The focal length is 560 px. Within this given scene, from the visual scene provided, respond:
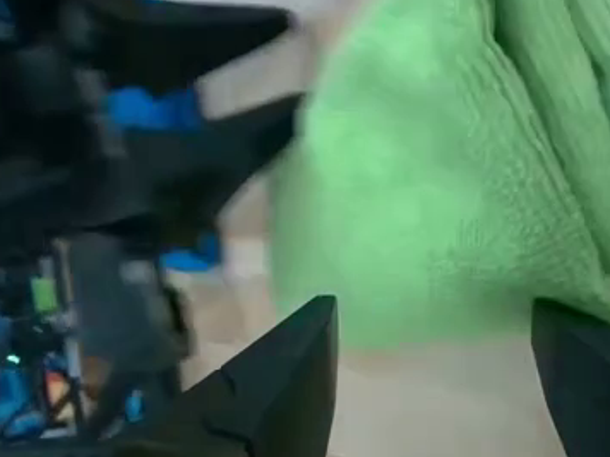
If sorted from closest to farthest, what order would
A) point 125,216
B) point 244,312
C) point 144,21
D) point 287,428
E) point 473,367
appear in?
point 287,428, point 473,367, point 125,216, point 144,21, point 244,312

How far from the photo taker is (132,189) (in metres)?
0.19

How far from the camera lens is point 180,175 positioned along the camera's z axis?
19.4 centimetres

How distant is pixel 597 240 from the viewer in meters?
0.11

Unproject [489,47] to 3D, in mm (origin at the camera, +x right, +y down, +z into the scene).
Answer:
(39, -39, 115)

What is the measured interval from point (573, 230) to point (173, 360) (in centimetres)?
11.8

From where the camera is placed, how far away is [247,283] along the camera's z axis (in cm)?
34.0

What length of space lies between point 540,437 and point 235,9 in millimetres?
191

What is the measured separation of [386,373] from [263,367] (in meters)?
0.15

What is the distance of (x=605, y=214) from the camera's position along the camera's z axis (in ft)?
0.34

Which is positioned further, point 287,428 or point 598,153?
point 598,153

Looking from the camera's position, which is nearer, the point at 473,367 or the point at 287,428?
the point at 287,428

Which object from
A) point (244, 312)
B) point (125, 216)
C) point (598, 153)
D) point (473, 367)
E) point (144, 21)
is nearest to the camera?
point (598, 153)

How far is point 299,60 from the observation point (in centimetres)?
24.2

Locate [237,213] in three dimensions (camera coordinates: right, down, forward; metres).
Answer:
(-0.038, -0.009, 0.338)

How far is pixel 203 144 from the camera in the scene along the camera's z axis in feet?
0.66

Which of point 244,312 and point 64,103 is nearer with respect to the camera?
point 64,103

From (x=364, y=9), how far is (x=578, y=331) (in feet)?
0.49

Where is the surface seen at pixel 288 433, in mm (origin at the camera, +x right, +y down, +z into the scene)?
(-2, 25, 70)

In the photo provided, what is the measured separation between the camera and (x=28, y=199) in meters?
0.20

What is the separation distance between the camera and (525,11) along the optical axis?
0.11m

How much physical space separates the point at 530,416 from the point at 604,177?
0.253 feet

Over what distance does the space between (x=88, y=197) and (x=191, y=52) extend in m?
0.07
